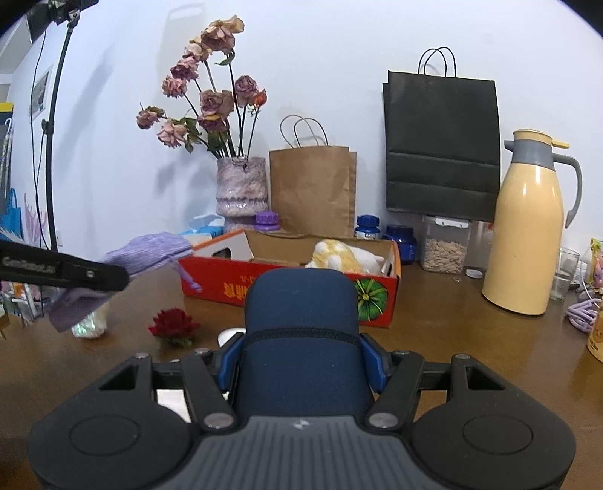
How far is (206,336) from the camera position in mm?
318

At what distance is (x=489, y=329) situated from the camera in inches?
12.88

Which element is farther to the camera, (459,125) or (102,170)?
(102,170)

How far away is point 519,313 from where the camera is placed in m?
0.367

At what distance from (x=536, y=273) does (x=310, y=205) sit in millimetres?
494

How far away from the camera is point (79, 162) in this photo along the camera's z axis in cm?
92.9

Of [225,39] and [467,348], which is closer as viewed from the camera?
[467,348]

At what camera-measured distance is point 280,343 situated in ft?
0.386

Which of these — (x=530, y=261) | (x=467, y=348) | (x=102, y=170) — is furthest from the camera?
(x=102, y=170)

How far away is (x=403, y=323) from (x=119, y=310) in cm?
42.0

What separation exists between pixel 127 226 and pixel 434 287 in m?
1.051

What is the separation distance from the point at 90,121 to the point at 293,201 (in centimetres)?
108.4

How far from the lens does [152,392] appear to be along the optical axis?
0.215 feet

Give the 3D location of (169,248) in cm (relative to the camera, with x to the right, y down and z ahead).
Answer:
(-10.5, -1.9, 20.3)

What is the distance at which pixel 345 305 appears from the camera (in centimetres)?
14.1

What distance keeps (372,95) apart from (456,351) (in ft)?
2.009

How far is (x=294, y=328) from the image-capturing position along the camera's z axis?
0.410 ft

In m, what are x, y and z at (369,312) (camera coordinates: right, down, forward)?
(0.084, 0.050, 0.342)

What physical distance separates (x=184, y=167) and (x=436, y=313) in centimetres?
81.0

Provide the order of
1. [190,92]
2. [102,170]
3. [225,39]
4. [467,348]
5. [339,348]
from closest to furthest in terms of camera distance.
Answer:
[339,348] → [467,348] → [225,39] → [190,92] → [102,170]

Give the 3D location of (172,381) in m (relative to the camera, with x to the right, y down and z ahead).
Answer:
(-0.045, 0.038, 0.085)

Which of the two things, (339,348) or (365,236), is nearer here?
(339,348)

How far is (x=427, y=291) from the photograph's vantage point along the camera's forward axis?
1.526 feet
